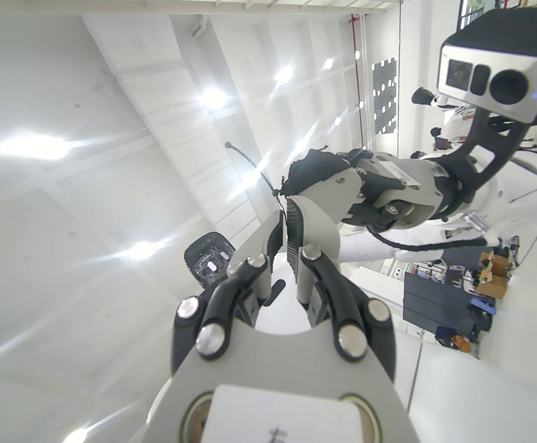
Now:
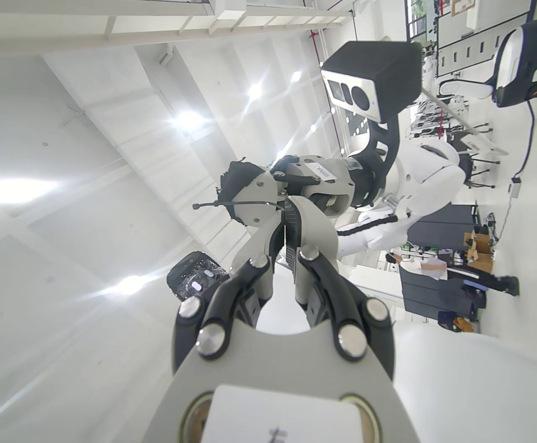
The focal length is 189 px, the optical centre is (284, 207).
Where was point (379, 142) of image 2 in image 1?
[479, 147]
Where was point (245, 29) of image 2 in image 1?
[283, 7]
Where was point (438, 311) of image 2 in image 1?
[437, 326]
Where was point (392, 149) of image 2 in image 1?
[501, 158]
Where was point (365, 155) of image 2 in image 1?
[452, 160]
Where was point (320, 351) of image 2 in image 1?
on the gripper
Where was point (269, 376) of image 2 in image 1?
on the gripper
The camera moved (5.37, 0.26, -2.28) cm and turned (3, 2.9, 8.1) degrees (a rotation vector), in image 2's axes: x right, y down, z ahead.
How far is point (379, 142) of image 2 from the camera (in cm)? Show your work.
Same point in image 1: (479, 147)
Lens distortion: small
With the camera's turn undone = (479, 147) rotated by (-3, -2.9, -8.1) degrees = (448, 136)
Parallax in x = 448 − 379 = 69 px
Pixels from centre = 448 − 284 = 164 px
Depth = (focal length × move right − pixels from centre × move ahead) ÷ parallax = (189 × 5.37 − 164 × (-2.28)) ÷ 69 = (1014.93 − (-373.92)) ÷ 69 = 1388.85 ÷ 69 = 20.1 cm
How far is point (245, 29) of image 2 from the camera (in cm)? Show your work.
Same point in image 1: (283, 7)
Lens distortion: small
With the camera's turn undone = (283, 7) rotated by (-3, -2.9, -8.1) degrees = (248, 29)
Parallax in x = 248 − 245 = 3 px, too small to triangulate
Depth by eye ≈ 348.1 cm
